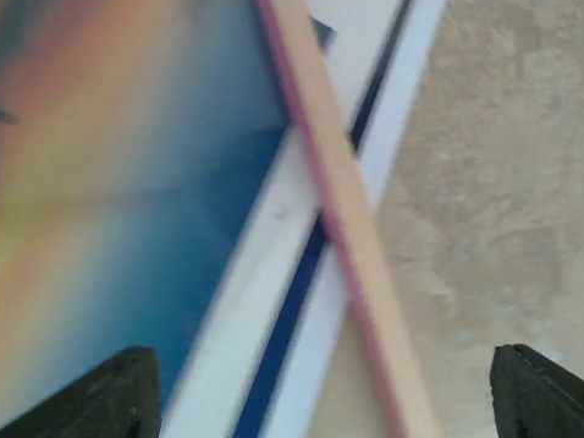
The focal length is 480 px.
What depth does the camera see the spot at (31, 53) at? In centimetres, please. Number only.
20.0
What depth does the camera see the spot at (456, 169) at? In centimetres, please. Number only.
23.9
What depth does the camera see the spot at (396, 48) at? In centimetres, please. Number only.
24.0
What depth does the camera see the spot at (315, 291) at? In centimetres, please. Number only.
21.3
